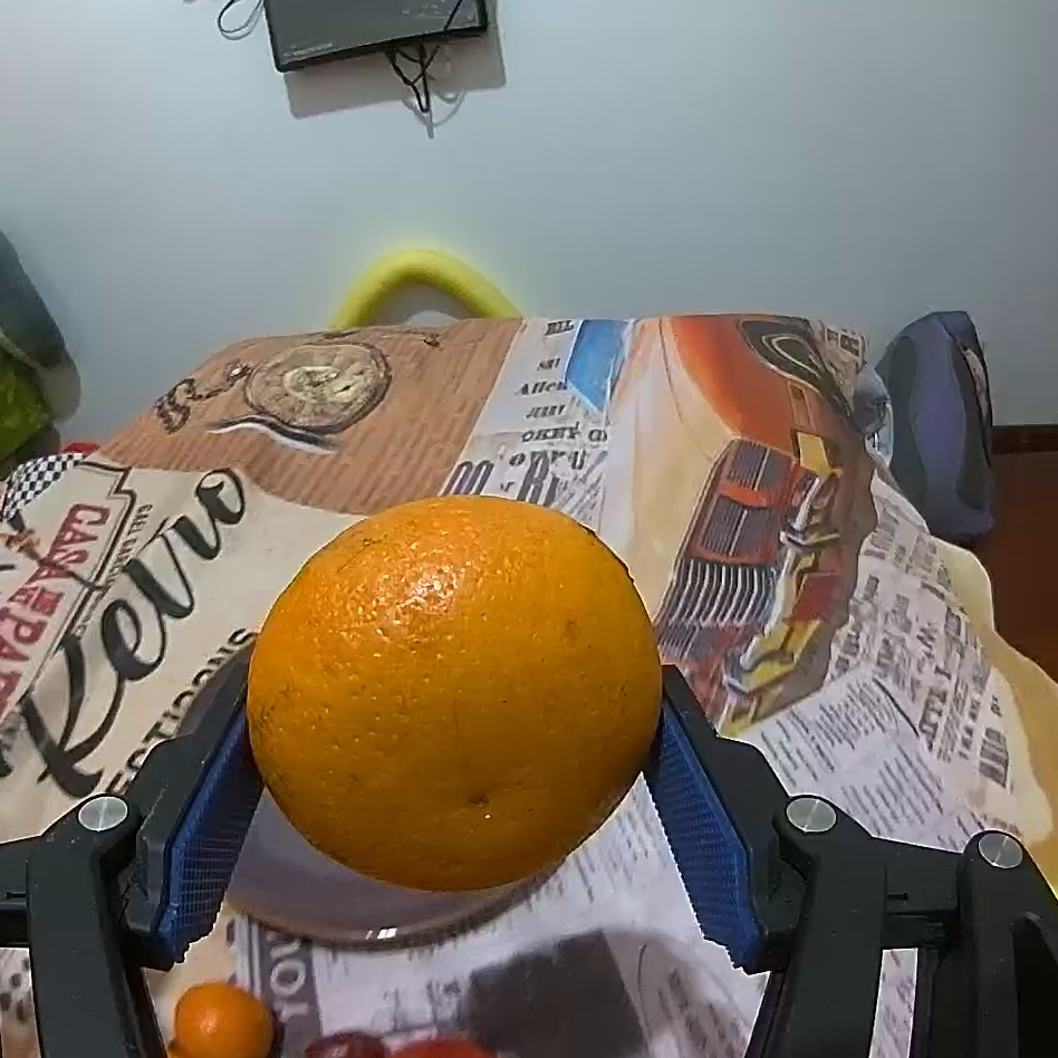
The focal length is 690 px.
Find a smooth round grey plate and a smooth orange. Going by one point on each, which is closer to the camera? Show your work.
Smooth round grey plate: at (288, 885), depth ~ 24.3 cm
Smooth orange: at (455, 679), depth ~ 8.5 cm
Depths: 8.5 < 24.3
Closer to the camera: smooth orange
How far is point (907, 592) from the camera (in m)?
0.333
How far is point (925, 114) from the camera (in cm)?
95.8
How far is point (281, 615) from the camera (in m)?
0.099
